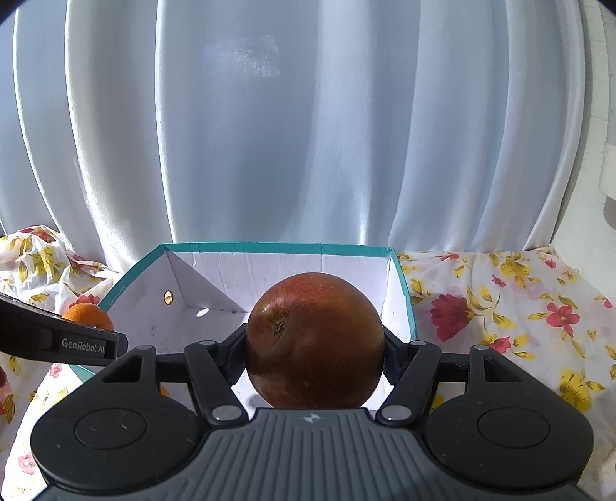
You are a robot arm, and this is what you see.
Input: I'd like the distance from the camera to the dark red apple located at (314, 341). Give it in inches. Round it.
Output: 4
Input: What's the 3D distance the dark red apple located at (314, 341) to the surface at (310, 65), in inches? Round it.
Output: 14
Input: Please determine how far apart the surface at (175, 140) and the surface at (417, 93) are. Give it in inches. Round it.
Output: 13
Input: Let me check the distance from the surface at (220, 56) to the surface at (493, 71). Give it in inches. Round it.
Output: 15
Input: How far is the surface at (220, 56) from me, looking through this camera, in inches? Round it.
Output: 11
